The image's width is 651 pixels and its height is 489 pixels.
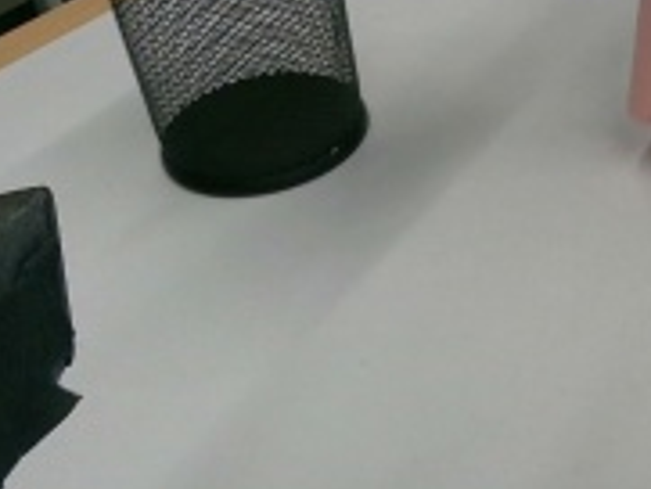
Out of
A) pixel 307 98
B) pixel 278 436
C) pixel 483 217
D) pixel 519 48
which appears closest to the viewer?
pixel 278 436

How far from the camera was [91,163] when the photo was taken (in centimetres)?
32.8

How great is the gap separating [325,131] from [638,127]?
113 millimetres

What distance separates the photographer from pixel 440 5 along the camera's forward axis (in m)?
0.392

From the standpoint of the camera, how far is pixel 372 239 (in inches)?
10.05

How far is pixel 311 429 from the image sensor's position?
0.653 ft

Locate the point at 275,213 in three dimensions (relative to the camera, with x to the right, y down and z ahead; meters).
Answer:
(-0.017, -0.011, 0.275)

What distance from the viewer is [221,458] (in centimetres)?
19.7

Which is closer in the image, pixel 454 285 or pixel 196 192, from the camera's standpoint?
pixel 454 285

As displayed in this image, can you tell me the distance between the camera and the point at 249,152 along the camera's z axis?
0.280 metres

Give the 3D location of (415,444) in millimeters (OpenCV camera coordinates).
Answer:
(22, 49, 189)

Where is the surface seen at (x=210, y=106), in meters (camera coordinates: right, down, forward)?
(-0.040, -0.048, 0.272)

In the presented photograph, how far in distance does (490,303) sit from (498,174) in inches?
2.56

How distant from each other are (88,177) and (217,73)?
3.50 inches

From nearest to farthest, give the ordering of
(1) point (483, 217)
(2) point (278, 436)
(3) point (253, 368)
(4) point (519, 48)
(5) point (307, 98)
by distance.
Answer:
(2) point (278, 436)
(3) point (253, 368)
(1) point (483, 217)
(5) point (307, 98)
(4) point (519, 48)

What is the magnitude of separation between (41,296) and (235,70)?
18.1 cm

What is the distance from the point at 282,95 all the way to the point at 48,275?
7.30 inches

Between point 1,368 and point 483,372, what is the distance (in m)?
0.144

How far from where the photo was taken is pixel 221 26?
250mm

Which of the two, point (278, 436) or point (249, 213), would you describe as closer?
point (278, 436)

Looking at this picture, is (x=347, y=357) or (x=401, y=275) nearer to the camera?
(x=347, y=357)

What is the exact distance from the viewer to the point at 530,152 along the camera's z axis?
27.9 centimetres

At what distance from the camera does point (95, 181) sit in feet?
1.034
